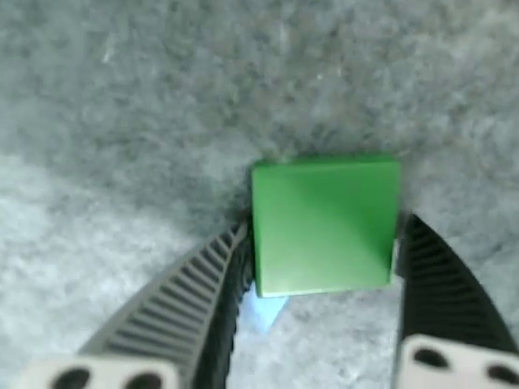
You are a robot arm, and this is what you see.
the green square span across:
38 millimetres
the green square camera depth:
111 millimetres
